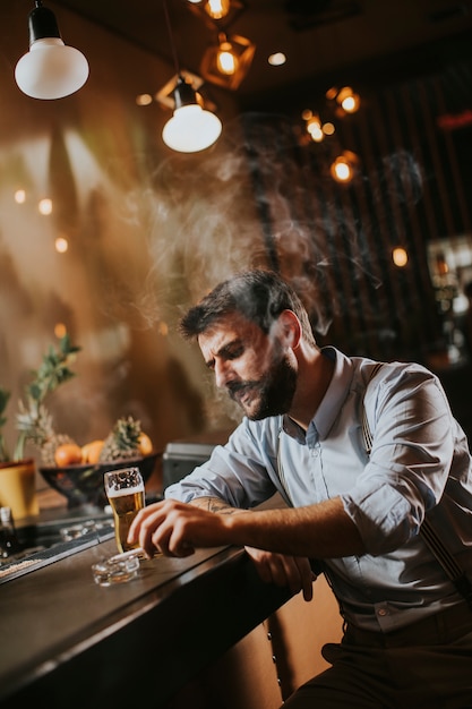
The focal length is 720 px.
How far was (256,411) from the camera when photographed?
166 cm

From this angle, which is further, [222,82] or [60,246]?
[222,82]

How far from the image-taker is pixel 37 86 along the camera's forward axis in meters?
1.89

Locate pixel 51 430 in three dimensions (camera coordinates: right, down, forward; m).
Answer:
(-0.75, 0.31, 2.95)

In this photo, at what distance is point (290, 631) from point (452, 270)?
510 centimetres

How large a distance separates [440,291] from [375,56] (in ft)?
6.59

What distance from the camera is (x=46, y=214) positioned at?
3.49m

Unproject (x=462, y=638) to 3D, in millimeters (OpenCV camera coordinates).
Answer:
(464, 582, 1482)

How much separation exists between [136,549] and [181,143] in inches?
61.9

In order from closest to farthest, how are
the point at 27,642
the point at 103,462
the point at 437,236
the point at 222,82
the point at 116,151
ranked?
the point at 27,642 < the point at 103,462 < the point at 116,151 < the point at 222,82 < the point at 437,236

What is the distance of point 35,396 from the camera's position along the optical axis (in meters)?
2.92

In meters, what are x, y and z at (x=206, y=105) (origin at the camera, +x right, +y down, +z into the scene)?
(-0.17, -1.41, 4.10)

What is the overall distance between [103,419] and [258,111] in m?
3.36

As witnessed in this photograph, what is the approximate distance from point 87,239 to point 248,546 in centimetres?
263

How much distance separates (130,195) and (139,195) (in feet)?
0.22

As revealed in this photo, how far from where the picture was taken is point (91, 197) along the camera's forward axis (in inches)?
149

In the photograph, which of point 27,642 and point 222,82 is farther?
point 222,82

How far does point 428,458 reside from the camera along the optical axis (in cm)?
139

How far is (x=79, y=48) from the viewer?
12.5 feet

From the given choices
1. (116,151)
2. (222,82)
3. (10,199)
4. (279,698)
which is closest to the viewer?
(279,698)

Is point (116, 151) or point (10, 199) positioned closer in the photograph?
point (10, 199)

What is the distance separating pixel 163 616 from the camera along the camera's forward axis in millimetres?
1096

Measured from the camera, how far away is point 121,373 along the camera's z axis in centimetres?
381
